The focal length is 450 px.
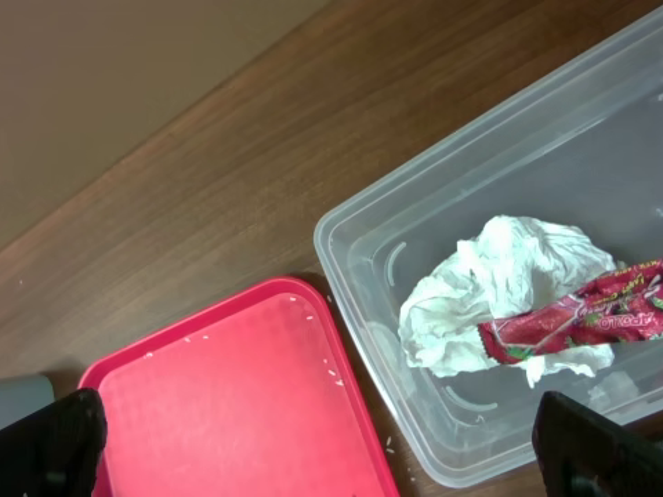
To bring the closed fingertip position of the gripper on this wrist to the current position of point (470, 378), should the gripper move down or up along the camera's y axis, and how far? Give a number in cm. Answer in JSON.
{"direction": "down", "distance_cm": 6.6}

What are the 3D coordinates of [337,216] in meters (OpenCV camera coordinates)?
(0.004, -0.022, 0.304)

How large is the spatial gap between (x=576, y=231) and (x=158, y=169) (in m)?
0.42

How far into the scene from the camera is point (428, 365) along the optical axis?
347 millimetres

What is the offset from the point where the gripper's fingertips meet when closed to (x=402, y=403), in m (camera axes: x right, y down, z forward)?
(0.046, 0.060, 0.180)

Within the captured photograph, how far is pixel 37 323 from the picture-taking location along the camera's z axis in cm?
51.7

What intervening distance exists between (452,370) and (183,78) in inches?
15.02

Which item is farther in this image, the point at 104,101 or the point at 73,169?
the point at 73,169

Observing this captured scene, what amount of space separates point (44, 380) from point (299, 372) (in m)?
0.31

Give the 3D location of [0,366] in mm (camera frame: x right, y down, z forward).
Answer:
(-399, 143, 525)

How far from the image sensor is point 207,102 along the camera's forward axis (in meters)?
0.49

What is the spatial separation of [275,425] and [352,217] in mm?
209

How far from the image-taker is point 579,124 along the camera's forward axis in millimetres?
352

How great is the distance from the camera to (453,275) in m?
0.34

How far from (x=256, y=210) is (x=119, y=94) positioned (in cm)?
17.8

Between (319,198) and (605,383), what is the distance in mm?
271

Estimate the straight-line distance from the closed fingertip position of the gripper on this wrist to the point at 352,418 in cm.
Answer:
30.1

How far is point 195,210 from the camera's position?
0.47 meters

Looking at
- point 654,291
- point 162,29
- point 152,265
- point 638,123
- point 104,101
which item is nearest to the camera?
point 654,291

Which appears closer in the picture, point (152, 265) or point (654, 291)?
point (654, 291)

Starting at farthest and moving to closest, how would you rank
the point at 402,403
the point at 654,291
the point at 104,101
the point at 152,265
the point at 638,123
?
the point at 152,265 > the point at 104,101 > the point at 638,123 > the point at 654,291 > the point at 402,403

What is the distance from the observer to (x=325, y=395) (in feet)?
1.27

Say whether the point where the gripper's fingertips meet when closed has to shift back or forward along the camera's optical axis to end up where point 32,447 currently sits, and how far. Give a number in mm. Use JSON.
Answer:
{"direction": "back", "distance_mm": 24}

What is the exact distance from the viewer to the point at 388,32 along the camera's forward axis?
17.11 inches

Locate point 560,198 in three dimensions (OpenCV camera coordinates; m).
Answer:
(0.178, -0.039, 0.352)

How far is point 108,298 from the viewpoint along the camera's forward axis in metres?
0.49
